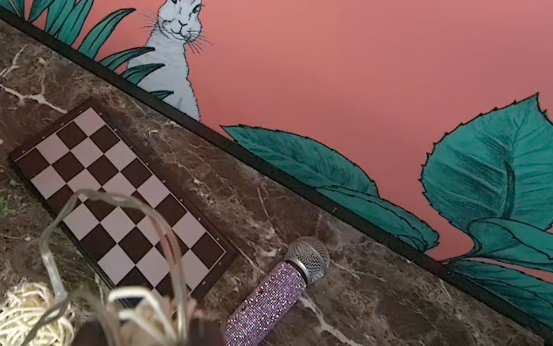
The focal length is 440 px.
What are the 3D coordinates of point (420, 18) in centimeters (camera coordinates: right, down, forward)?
(14.3, -15.3, 51.0)

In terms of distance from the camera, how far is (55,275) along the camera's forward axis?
1.562 feet

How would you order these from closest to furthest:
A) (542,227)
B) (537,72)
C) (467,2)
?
(467,2), (537,72), (542,227)

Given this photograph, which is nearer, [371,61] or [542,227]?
[371,61]

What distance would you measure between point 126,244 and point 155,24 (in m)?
0.285

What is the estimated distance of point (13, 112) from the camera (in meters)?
0.547

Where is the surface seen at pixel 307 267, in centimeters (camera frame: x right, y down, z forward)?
(2.8, 10.4, 60.0)

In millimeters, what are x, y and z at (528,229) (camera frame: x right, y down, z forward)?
(294, 55, 687)

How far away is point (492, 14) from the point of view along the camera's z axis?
1.612 ft

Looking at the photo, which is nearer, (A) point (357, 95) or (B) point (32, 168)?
(B) point (32, 168)

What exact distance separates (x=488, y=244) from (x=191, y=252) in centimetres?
40.9

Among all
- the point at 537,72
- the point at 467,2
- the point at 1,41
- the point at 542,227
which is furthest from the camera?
the point at 542,227

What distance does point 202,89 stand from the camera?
2.171ft

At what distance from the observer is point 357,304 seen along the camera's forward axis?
660mm

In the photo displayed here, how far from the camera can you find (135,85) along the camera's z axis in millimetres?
673

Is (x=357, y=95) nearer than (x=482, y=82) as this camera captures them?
No

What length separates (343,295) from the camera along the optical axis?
0.657 meters

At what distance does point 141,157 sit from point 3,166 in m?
0.184

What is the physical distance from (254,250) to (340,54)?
0.259 metres

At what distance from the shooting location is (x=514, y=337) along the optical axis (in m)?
0.746

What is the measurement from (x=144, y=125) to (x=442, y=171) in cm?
39.3

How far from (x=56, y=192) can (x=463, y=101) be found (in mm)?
479

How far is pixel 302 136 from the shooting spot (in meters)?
0.678
